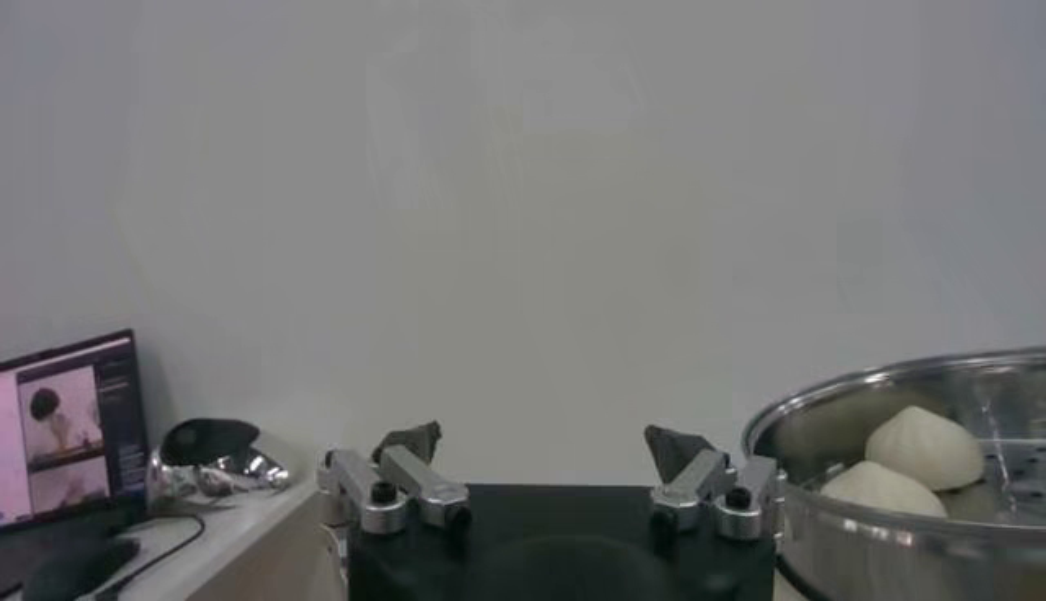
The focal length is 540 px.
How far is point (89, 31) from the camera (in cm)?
76.1
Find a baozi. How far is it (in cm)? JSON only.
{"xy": [920, 445], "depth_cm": 41.4}
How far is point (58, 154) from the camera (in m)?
0.78
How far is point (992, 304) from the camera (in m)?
0.63
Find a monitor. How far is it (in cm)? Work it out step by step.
Location: (74, 445)
Edges: (56, 349), (77, 514)
Span in the image = √((77 − 56)² + (514 − 349)²) = 166 px
Physical span ≈ 23.6 cm
Depth = focal length × physical span ÷ span in the image = 540 × 23.6 ÷ 166 = 76.8 cm
